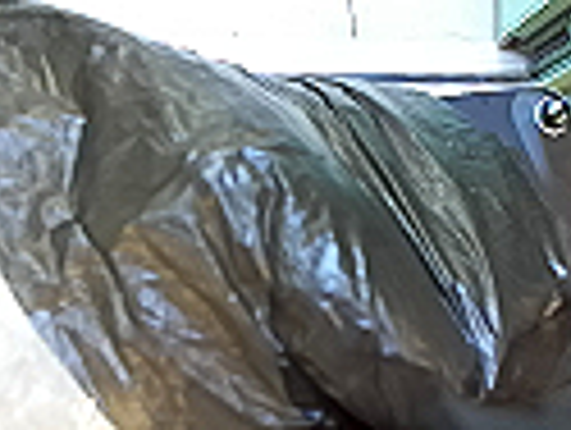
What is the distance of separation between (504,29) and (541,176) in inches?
19.05

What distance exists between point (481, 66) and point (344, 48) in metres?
0.308

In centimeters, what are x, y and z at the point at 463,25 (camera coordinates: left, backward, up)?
(-39.3, -89.1, 41.9)

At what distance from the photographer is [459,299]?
0.128m

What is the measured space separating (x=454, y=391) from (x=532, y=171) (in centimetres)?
54.0

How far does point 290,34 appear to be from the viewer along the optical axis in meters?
0.841

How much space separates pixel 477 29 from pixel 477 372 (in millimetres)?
971

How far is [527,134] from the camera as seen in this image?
567mm

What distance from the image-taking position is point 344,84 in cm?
20.9

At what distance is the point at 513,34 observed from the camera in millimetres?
851

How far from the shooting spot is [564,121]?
0.574 meters

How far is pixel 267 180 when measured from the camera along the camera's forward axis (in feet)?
0.425

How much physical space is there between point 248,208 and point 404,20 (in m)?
0.906

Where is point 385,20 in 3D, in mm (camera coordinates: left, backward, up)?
(-216, -879, 418)

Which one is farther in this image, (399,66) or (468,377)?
(399,66)

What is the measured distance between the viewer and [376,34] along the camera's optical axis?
0.869 meters

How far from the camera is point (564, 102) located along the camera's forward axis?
22.60 inches

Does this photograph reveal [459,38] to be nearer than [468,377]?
No

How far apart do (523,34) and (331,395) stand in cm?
97.3

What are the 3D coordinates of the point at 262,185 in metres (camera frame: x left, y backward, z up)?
(0.007, -0.129, 0.009)

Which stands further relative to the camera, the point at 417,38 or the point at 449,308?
the point at 417,38
